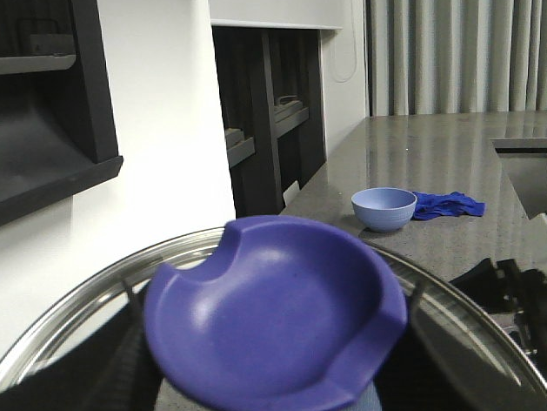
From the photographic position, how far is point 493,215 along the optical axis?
1016mm

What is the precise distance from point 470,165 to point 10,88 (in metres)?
1.345

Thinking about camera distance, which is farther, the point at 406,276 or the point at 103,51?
the point at 103,51

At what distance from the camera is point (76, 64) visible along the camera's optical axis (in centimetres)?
40.4

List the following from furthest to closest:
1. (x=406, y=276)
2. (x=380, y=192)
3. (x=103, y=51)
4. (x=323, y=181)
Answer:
1. (x=323, y=181)
2. (x=380, y=192)
3. (x=103, y=51)
4. (x=406, y=276)

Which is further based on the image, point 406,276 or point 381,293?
point 406,276

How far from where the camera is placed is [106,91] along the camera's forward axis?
0.435 metres

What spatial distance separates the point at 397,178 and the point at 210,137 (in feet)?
2.488

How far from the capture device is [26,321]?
431mm

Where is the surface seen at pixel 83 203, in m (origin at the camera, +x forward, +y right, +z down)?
(0.493, -0.216, -0.003)

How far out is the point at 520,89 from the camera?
7.215 ft

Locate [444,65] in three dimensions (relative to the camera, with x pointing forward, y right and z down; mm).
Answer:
(2298, 924, -753)

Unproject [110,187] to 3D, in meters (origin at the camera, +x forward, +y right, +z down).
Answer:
(0.535, -0.202, -0.022)

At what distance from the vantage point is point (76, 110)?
1.383ft

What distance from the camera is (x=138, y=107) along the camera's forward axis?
0.582 metres

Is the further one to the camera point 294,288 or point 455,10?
point 455,10

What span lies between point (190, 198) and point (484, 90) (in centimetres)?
210.7

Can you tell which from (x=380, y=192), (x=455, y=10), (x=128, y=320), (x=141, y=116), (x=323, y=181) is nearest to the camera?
(x=128, y=320)

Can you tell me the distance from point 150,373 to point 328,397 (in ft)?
0.139

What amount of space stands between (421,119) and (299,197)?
131.4cm

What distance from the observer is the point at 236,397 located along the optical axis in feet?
0.280

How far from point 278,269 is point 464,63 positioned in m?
2.511

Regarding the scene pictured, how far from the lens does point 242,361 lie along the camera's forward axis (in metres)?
0.096
